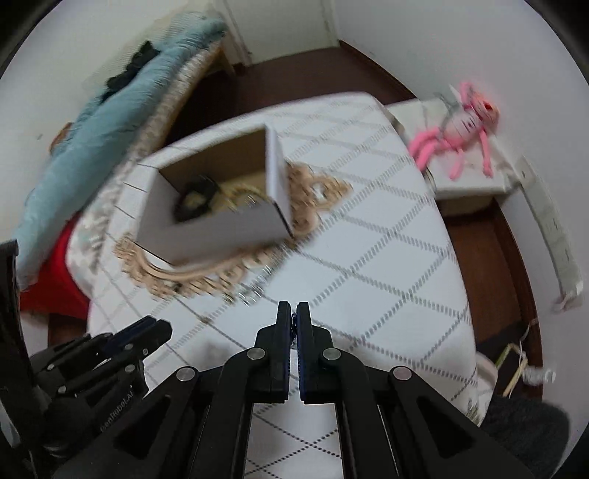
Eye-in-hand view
pixel column 421, row 243 depth (from camera) ... 21.0 centimetres.
pixel column 212, row 284-to-pixel column 284, row 99 depth gap ... 90.9 centimetres.
depth gap pixel column 250, row 149 vs pixel column 406, row 241 ... 5.0 centimetres.
viewer distance to pixel column 404, row 202 ... 23.2 centimetres.
camera range to pixel column 138, row 155 ... 49.5 centimetres.
true distance pixel column 284, row 99 to pixel column 212, row 284 ... 131.7 centimetres.
